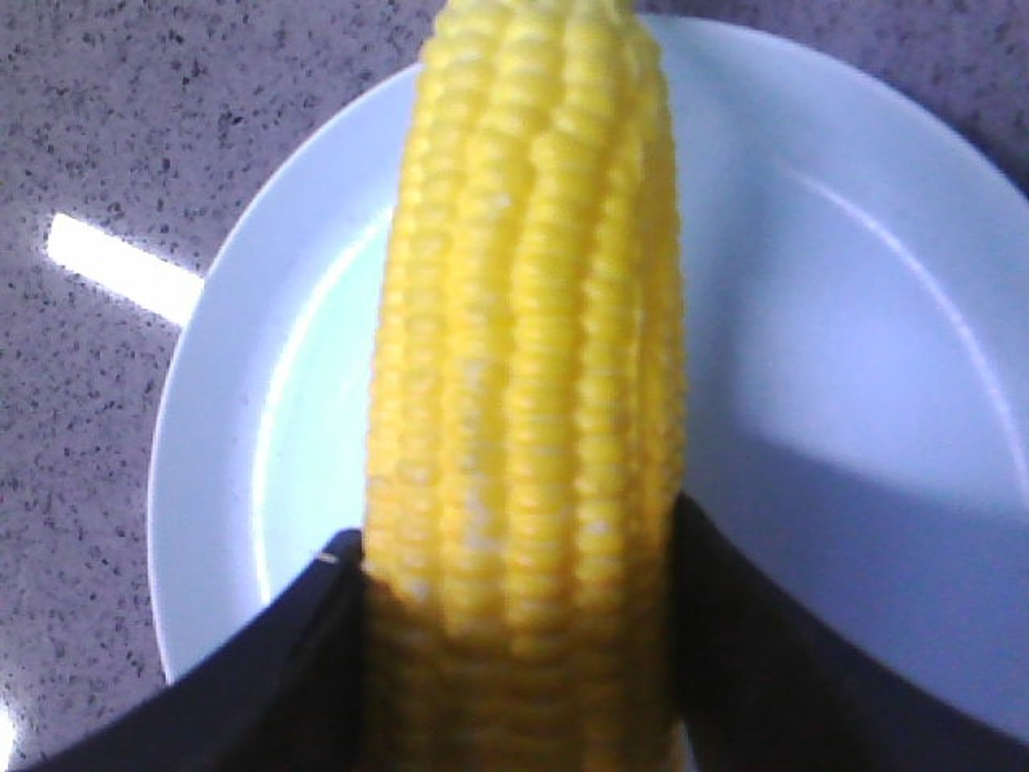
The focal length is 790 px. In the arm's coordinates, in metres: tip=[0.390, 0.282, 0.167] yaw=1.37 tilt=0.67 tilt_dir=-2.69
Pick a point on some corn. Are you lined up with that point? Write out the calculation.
Corn: pixel (526, 433)
Going straight down, the gripper lands at: (529, 584)
Error right in the picture ≈ 0.010 m
Error up in the picture ≈ 0.020 m
Picture right, in the arm's axes = (cos(yaw), sin(yaw)) = (cos(1.37), sin(1.37)) = (0.199, 0.980)
Picture up, in the arm's axes = (-sin(yaw), cos(yaw)) = (-0.980, 0.199)
Move = error right × picture right + error up × picture up = 0.010 × (0.199, 0.980) + 0.020 × (-0.980, 0.199) = (-0.018, 0.014) m
New position = tip + move = (0.390, 0.282) + (-0.018, 0.014) = (0.372, 0.296) m
Length of the move = √((-0.018)² + 0.014²) = 0.023 m
Lined up (within 0.02 m)? 0.023 ≥ 0.02, so no
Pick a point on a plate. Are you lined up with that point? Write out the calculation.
Plate: pixel (856, 245)
Going straight down, the gripper lands at: (529, 584)
Error right in the picture ≈ 0.046 m
Error up in the picture ≈ 0.053 m
Picture right, in the arm's axes = (cos(yaw), sin(yaw)) = (cos(1.37), sin(1.37)) = (0.199, 0.980)
Picture up, in the arm's axes = (-sin(yaw), cos(yaw)) = (-0.980, 0.199)
Move = error right × picture right + error up × picture up = 0.046 × (0.199, 0.980) + 0.053 × (-0.980, 0.199) = (-0.043, 0.056) m
New position = tip + move = (0.390, 0.282) + (-0.043, 0.056) = (0.347, 0.338) m
Length of the move = √((-0.043)² + 0.056²) = 0.071 m
Lined up (within 0.02 m)? 0.071 ≥ 0.02, so no
